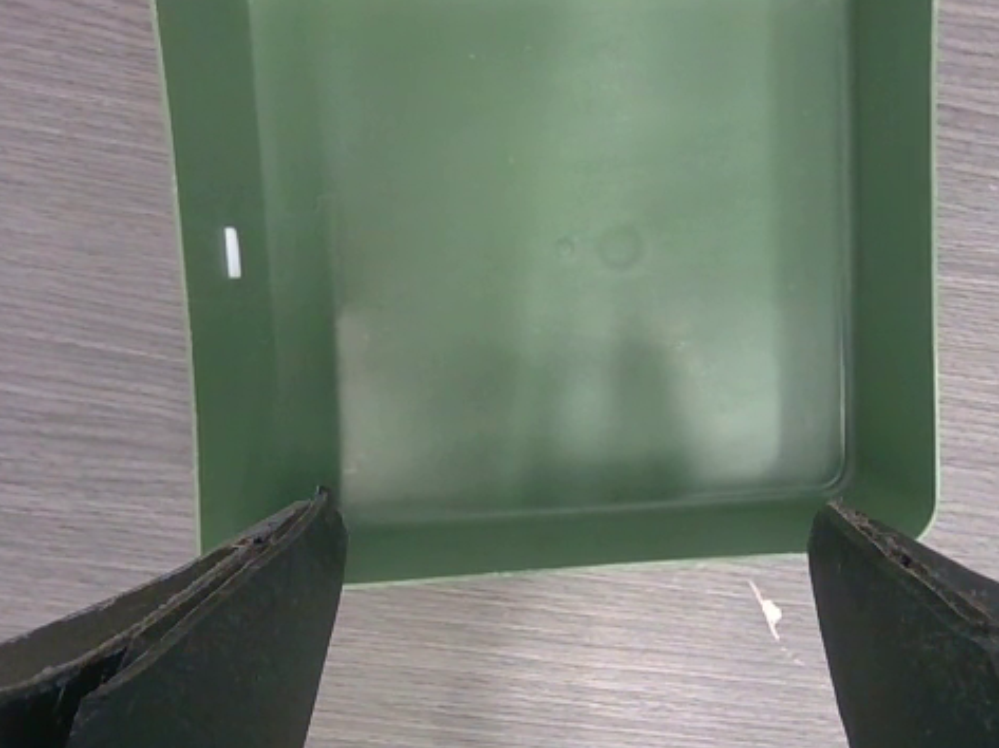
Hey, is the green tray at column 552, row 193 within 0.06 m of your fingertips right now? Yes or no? no
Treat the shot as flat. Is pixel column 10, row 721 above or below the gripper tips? below
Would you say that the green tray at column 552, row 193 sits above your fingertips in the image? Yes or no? yes
